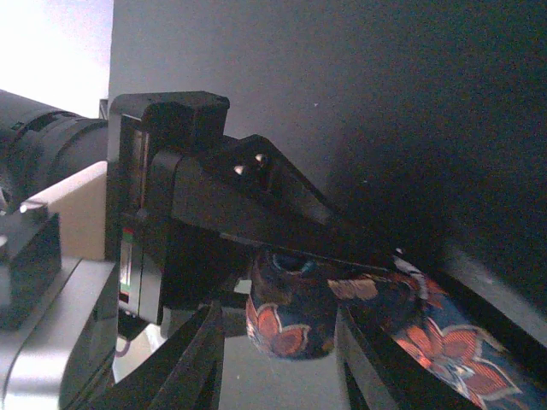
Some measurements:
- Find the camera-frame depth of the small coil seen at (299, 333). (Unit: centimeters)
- 10.6 centimeters.
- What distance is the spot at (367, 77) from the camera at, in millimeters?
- 137 millimeters.
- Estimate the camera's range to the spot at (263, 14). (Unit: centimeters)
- 19.5 centimeters.
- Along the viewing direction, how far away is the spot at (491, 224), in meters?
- 0.102 meters.
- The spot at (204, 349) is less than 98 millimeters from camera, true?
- Yes.
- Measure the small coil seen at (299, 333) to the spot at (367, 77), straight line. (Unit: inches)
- 4.1 inches.
